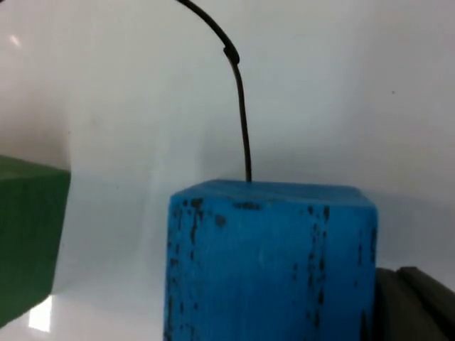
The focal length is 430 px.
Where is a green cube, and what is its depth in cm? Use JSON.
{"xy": [28, 235], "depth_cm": 14.2}
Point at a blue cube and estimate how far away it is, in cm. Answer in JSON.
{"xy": [270, 263], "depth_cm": 10.1}
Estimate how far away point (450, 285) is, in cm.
14.0
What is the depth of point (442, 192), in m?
0.140
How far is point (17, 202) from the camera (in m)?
0.133
